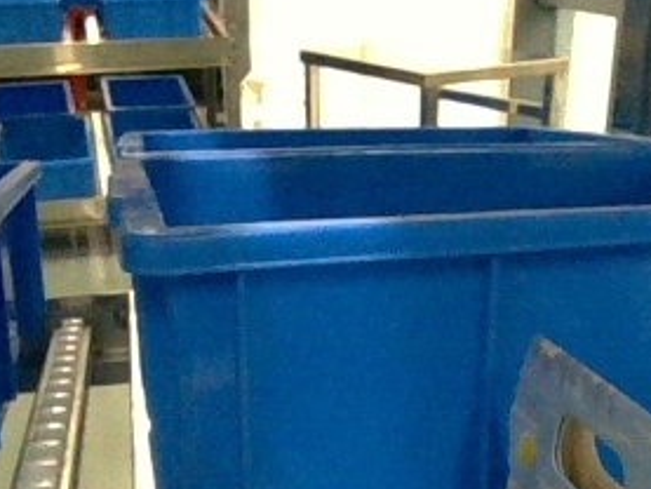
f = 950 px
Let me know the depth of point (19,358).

33.7 inches

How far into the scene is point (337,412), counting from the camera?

14.4 inches

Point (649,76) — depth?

35.8 inches

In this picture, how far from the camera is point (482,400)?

14.9 inches

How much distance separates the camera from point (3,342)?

27.3 inches

